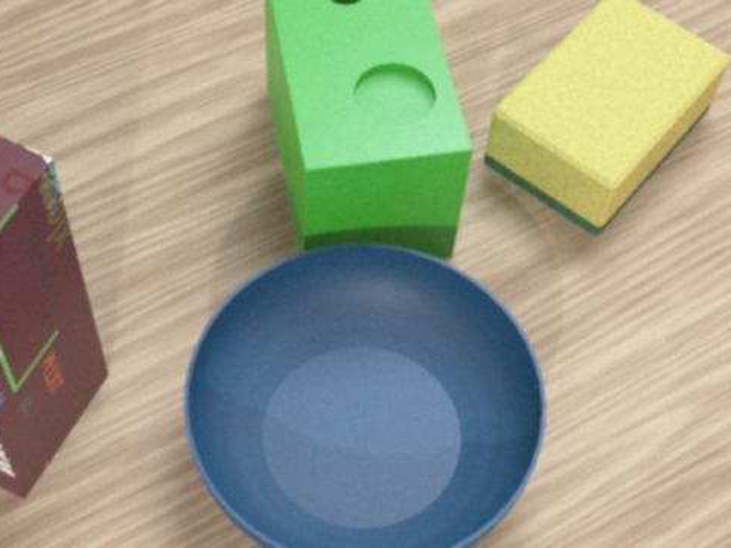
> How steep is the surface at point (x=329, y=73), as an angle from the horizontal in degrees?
0 deg.
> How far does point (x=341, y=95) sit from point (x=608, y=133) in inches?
5 in.
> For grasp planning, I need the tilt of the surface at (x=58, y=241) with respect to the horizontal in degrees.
90 deg.
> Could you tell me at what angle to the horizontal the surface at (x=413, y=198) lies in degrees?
90 deg.
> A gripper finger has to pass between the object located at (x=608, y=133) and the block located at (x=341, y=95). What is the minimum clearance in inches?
1 in.
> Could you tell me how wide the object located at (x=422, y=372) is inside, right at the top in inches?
5 in.
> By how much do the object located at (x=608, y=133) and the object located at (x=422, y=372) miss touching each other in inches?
3 in.
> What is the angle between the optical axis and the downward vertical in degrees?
32 deg.
